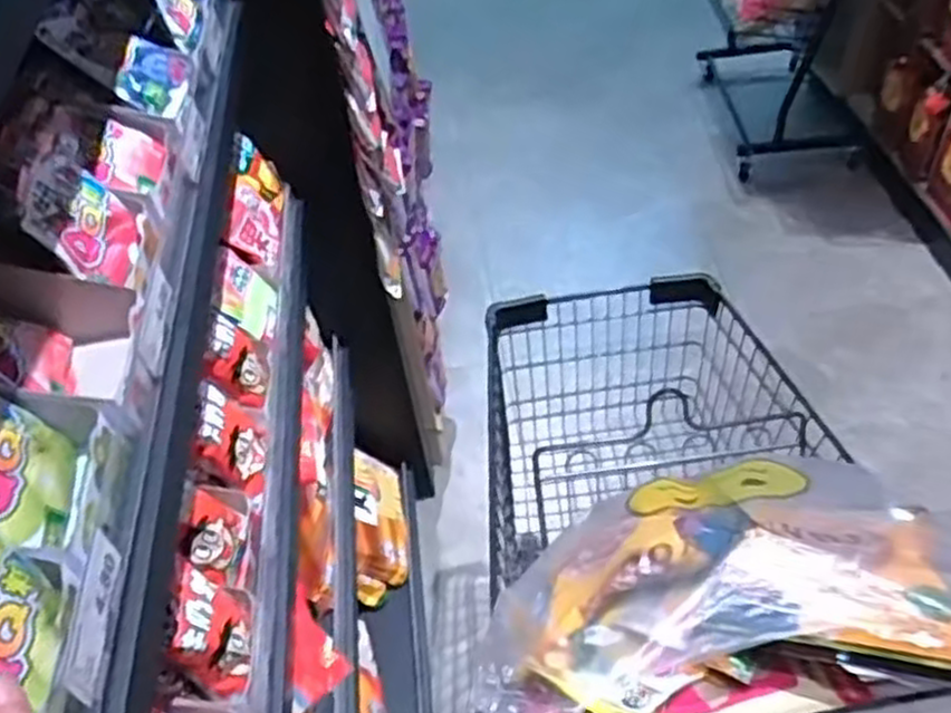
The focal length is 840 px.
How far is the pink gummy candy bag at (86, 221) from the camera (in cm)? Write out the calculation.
Endpoints: (21, 173), (135, 277)
Real size ≈ 11.1 cm
Apparent size = √((135 − 21)² + (277 − 173)²) = 154 px
Distance = focal length × real size ÷ apparent size = 840 × 11.1 ÷ 154 = 60.5 cm
